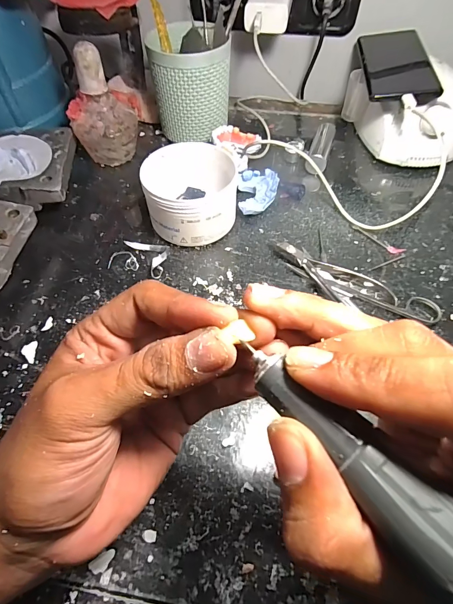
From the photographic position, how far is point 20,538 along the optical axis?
12.7cm

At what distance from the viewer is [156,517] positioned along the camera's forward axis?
8.63 inches

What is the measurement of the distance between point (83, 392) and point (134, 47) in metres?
0.48

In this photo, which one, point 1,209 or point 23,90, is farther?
point 23,90

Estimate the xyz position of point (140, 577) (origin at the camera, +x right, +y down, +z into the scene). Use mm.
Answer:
(-51, 162, 202)

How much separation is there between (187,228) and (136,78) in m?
0.28

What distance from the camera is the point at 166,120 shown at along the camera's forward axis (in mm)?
440

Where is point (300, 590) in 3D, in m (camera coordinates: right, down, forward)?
(0.043, 0.167, 0.199)

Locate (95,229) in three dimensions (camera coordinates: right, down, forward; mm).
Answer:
(-140, -78, 367)

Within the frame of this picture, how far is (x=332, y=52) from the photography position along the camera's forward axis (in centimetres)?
48.8

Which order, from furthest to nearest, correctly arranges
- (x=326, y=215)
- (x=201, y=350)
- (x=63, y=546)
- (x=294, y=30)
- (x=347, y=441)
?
(x=294, y=30) → (x=326, y=215) → (x=63, y=546) → (x=201, y=350) → (x=347, y=441)

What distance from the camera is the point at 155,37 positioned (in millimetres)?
408

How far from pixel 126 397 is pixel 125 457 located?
52mm

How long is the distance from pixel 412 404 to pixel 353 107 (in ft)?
1.54

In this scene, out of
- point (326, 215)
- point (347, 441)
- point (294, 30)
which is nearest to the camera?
point (347, 441)

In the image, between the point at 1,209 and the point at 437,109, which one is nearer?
the point at 1,209

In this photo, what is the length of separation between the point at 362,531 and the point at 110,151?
1.484 feet

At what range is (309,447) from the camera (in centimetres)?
9.4

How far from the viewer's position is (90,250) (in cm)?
35.0

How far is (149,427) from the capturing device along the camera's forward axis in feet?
0.55

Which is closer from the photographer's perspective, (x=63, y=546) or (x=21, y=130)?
(x=63, y=546)

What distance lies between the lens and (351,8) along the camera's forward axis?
0.45 m

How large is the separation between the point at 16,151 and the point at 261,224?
0.28 m
